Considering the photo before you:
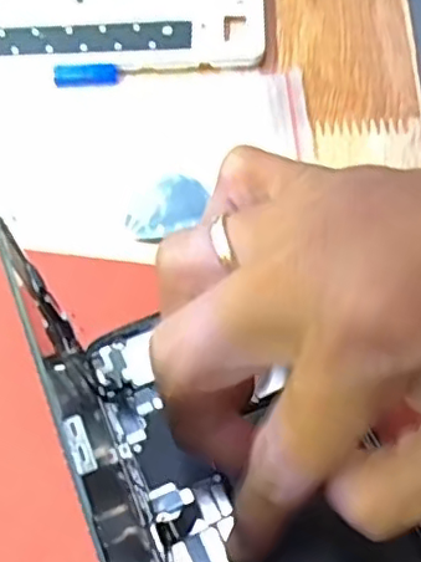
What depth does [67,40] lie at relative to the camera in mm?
364

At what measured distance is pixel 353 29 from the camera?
1.185ft

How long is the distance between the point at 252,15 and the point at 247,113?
62 millimetres

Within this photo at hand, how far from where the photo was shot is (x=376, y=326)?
0.467ft

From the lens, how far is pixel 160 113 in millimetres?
336

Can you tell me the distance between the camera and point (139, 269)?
0.280 metres

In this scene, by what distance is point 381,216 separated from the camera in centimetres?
15.9

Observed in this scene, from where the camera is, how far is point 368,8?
36.8cm

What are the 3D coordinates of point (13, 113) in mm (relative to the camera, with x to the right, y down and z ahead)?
(-85, -71, 341)

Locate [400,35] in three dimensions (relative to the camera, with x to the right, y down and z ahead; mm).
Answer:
(91, -113, 355)

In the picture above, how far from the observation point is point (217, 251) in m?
0.188

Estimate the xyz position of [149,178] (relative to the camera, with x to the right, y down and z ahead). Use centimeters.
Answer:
(-2.5, -4.1, 31.5)

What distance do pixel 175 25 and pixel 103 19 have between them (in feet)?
0.118

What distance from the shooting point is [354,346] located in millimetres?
145
